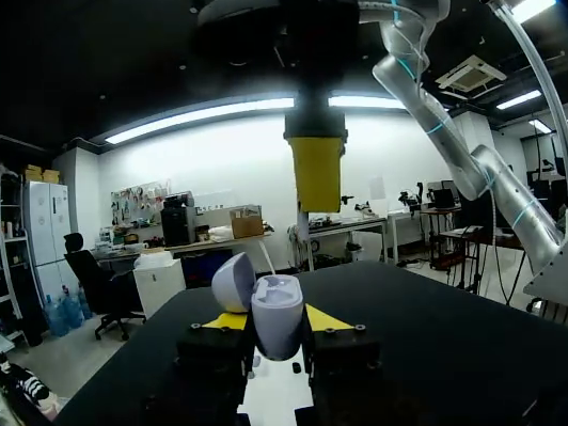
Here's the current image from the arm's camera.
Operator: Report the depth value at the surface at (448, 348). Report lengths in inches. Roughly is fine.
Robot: Roughly 8 in from the viewpoint.
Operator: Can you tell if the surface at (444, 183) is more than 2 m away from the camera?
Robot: Yes
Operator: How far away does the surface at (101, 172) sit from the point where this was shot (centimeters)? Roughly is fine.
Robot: It's roughly 298 cm from the lens.
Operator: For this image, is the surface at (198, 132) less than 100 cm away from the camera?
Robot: No
